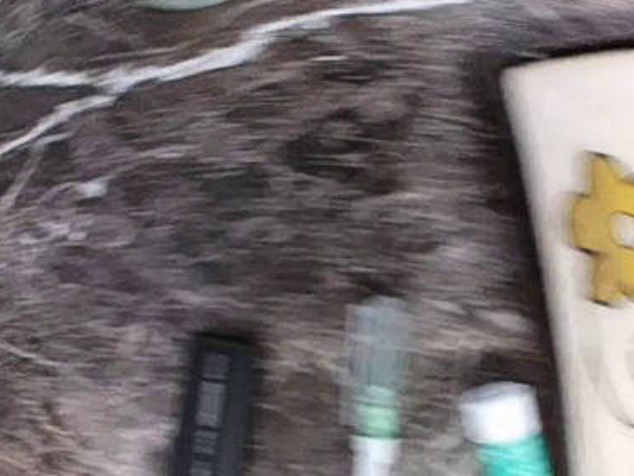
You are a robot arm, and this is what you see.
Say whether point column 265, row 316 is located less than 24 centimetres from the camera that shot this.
yes
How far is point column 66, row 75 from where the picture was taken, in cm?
20.3 centimetres or so.
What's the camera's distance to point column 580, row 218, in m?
Around 0.162 metres.
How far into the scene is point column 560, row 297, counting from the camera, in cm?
The depth is 15.8 centimetres.
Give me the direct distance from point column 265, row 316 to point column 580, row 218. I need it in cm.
My estimate is 10.5 centimetres.
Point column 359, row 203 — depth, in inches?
I'd say 7.3 inches.
